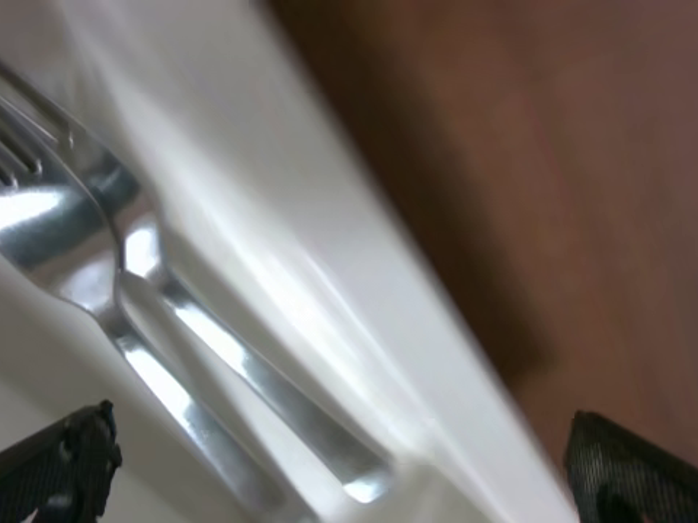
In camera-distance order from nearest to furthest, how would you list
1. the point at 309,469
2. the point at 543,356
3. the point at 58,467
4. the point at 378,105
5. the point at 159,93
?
the point at 58,467
the point at 159,93
the point at 378,105
the point at 309,469
the point at 543,356

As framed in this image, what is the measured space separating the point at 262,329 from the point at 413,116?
0.085m

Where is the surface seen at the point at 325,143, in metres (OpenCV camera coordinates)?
(-0.007, -0.036, 0.144)

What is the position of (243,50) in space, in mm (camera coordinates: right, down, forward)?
(-29, -58, 129)

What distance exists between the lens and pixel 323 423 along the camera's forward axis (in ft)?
0.558

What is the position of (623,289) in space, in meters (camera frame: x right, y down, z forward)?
(0.123, 0.013, 0.214)

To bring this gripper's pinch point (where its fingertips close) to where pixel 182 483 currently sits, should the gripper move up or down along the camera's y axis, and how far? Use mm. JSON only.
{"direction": "down", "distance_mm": 39}

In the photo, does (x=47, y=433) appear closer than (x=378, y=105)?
Yes

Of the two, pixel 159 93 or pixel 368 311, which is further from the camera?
pixel 368 311

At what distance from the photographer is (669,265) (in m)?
0.221

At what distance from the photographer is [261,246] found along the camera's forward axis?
0.471ft

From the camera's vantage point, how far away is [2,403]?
0.412 ft

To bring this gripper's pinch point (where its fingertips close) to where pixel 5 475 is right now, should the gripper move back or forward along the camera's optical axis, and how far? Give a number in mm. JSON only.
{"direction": "back", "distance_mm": 31}

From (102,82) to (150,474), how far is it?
118 mm

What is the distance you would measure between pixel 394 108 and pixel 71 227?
0.334ft

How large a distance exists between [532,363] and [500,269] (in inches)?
1.97

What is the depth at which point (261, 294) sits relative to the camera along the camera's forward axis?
14.8 centimetres

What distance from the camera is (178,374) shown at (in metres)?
0.145

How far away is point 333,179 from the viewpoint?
0.147 meters

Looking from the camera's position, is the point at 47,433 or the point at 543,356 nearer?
the point at 47,433

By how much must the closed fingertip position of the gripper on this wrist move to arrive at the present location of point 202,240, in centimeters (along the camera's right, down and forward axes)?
(-4.1, -4.1, 4.3)

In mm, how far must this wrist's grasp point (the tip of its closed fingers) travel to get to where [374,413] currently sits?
87

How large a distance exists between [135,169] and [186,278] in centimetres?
3.4

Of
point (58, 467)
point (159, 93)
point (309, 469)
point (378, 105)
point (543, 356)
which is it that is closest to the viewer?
point (58, 467)

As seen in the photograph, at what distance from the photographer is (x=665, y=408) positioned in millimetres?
249

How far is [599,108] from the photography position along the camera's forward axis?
183 millimetres

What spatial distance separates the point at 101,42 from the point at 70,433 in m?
0.093
